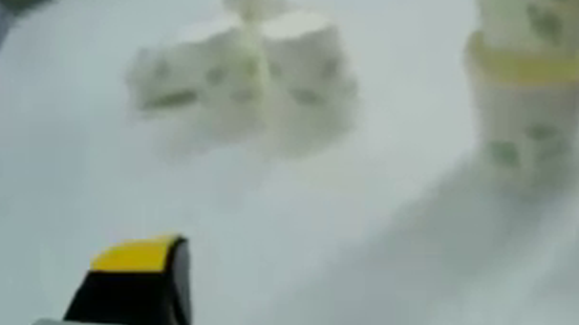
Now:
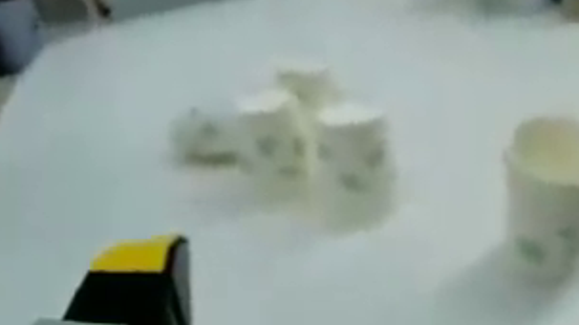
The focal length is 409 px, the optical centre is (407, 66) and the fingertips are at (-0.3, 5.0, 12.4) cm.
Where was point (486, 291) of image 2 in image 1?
[459, 204]
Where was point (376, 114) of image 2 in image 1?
[324, 23]
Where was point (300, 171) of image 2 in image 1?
[254, 94]
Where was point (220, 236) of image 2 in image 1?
[184, 177]
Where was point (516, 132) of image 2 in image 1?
[478, 29]
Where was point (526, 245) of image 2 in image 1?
[499, 150]
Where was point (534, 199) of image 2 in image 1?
[505, 102]
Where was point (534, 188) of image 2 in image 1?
[504, 89]
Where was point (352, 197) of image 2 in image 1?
[307, 114]
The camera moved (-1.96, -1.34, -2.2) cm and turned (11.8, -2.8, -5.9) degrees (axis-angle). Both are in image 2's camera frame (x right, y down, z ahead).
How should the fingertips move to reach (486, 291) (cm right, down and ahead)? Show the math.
In image 1: (459, 204)
Lens distortion: too large to triangulate
Estimated depth ≈ 22.8 cm
Right of the camera ≈ 5.0 cm
Down from the camera ≈ 14.2 cm
Offset = (right, down, depth) - fingertips = (5.0, 14.2, 22.8) - (-0.3, 5.0, 12.4) = (5.3, 9.2, 10.4) cm
If I closed now, would that point be between the fingertips? no
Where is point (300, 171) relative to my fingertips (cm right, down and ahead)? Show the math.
In image 1: (254, 94)
Lens distortion: small
With the camera's turn undone = (254, 94) rotated by (-11.8, 2.8, 5.9) degrees = (265, 164)
Parallax in x = 265 - 300 = -35 px
Pixels from centre = 265 - 407 = -142 px
Depth = (focal length * move right - pixels from centre * move ahead) / parallax = (409 * (-1.96) - (-142) * (-2.2)) / (-35) = (-801.64 - 312.4) / (-35) = -1114.04 / (-35) = 31.8 cm
Right of the camera ≈ -8.7 cm
Down from the camera ≈ 8.5 cm
Offset = (right, down, depth) - fingertips = (-8.7, 8.5, 31.8) - (-0.3, 5.0, 12.4) = (-8.4, 3.5, 19.4) cm
If I closed now, would that point be between the fingertips? no
